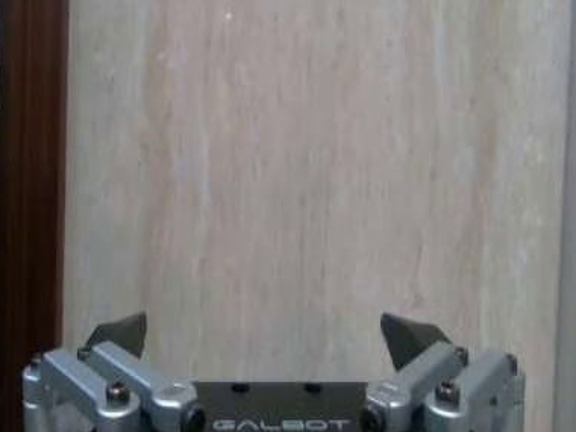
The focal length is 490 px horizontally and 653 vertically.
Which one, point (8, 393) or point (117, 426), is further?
point (8, 393)

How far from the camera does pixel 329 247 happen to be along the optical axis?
0.510 meters

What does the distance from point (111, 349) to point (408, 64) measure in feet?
1.389

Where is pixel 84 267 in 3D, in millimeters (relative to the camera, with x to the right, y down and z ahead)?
(-210, 40, 490)

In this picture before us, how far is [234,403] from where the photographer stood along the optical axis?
0.136 m

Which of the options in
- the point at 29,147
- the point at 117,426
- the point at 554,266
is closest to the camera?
the point at 117,426

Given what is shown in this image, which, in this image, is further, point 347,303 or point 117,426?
point 347,303

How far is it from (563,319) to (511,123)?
15.6 cm

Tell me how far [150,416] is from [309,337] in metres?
0.395

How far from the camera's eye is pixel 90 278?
491mm

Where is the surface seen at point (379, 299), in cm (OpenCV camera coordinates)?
(9.2, 6.3, 51.9)

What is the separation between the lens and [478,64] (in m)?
0.511

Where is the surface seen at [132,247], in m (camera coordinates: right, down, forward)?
(-0.160, 0.024, 0.492)

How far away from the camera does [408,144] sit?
0.510 m

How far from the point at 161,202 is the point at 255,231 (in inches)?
3.88

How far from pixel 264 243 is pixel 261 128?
88 millimetres

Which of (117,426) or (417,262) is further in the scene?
(417,262)

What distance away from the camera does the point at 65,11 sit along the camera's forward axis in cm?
45.3

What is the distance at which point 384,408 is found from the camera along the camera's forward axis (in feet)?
0.436

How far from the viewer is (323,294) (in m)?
0.513

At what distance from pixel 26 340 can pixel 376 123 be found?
388 millimetres

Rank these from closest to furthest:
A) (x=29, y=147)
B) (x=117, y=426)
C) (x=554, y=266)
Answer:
(x=117, y=426), (x=29, y=147), (x=554, y=266)

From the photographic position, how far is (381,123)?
0.506m
